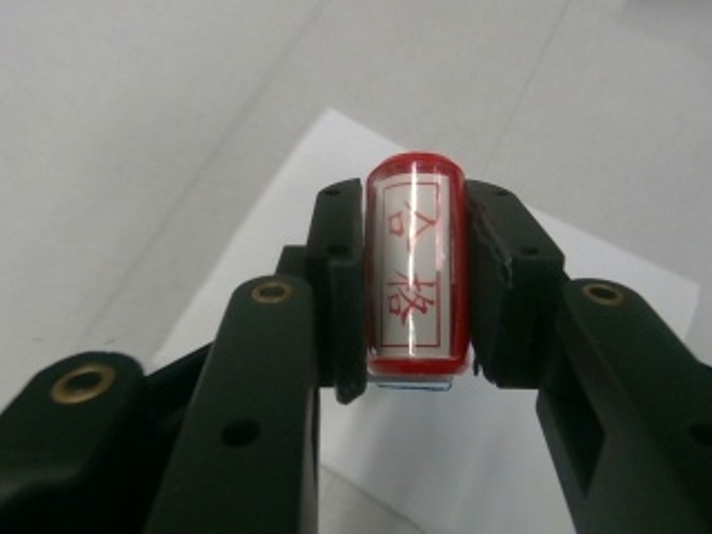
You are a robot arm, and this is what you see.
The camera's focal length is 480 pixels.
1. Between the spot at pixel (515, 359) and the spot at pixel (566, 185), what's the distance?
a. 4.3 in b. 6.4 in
a
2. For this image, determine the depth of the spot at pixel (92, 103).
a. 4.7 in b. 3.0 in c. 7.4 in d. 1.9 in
c
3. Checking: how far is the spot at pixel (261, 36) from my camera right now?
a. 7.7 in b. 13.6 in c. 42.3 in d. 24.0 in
a
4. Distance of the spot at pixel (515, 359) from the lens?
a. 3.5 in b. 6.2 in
a
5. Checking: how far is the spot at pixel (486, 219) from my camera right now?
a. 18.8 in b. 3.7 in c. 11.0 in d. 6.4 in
b
